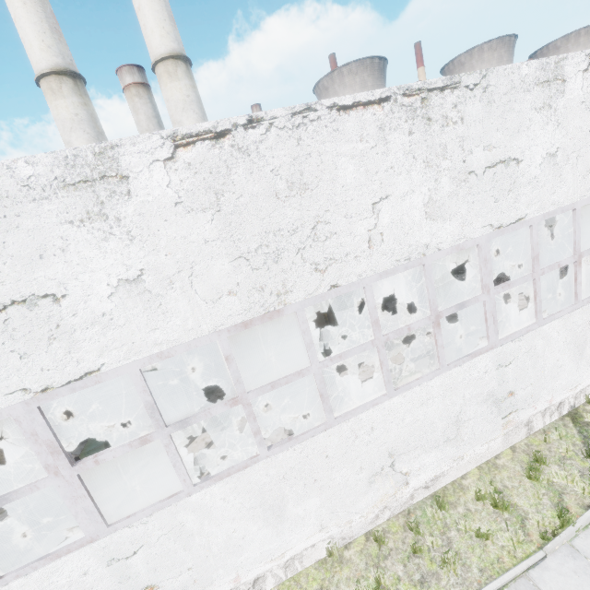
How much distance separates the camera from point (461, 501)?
6195mm

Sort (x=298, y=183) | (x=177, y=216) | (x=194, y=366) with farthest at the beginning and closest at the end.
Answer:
(x=194, y=366), (x=298, y=183), (x=177, y=216)

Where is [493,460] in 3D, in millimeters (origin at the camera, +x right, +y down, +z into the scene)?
(4617, 3845, 6855)

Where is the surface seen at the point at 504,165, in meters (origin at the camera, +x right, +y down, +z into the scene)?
(3.96, -2.45, 5.57)

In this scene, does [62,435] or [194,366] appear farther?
[194,366]

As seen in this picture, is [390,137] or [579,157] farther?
[579,157]

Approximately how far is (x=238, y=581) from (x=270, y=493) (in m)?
1.79

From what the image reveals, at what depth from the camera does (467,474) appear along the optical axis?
6.71 m

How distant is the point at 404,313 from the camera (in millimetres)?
14133

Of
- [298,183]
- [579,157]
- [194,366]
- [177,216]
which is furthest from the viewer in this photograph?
[194,366]

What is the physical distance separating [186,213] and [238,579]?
6.46 meters

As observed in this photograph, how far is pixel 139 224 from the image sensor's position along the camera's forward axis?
393cm

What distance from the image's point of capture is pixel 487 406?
6.58 metres

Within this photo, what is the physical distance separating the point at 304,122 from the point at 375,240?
2.14 m

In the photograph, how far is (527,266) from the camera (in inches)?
563

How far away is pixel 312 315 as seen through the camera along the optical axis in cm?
1209

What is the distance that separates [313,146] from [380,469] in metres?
6.13

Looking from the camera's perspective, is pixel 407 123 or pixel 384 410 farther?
pixel 384 410

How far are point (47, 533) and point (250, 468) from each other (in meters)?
7.79

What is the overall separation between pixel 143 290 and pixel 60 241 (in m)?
1.11

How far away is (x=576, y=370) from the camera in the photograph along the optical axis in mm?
7336

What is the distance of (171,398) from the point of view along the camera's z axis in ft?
36.1

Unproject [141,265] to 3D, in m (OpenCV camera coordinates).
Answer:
(-2.09, -0.41, 4.02)
